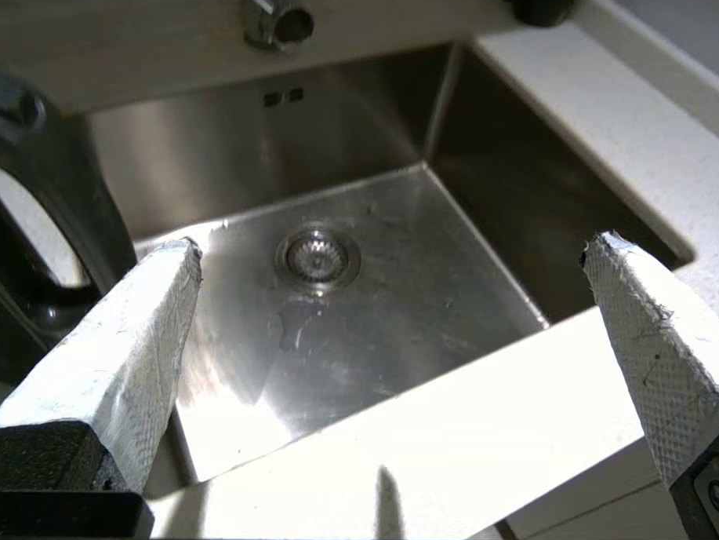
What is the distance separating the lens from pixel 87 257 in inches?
8.95

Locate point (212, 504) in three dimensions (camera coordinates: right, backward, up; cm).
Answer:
(-8.9, -30.0, -14.1)

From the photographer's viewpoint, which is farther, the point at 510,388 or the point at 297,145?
the point at 297,145

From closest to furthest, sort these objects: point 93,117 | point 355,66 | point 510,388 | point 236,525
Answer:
point 236,525
point 510,388
point 93,117
point 355,66

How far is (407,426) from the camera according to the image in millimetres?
342

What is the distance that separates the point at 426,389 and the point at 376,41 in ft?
1.468

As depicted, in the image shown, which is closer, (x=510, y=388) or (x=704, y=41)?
(x=510, y=388)

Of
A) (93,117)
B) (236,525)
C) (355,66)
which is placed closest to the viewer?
(236,525)

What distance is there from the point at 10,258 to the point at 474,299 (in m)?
0.560

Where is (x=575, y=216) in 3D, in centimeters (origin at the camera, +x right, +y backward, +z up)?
(24.5, -58.4, 6.1)

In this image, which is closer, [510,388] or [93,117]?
[510,388]

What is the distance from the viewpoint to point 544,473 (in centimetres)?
33.1

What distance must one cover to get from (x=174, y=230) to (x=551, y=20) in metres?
0.565

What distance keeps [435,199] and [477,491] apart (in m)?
0.528

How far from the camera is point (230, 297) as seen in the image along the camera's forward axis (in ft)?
2.117

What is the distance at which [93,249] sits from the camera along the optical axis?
224 mm

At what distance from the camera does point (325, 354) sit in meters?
0.627

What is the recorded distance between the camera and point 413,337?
65.3cm

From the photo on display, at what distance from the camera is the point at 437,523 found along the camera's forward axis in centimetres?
30.6

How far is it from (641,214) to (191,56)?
493 mm

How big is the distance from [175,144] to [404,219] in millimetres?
337

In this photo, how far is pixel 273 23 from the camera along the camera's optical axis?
517 mm

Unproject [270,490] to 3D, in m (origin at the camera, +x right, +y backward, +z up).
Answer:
(-0.055, -0.308, -0.136)
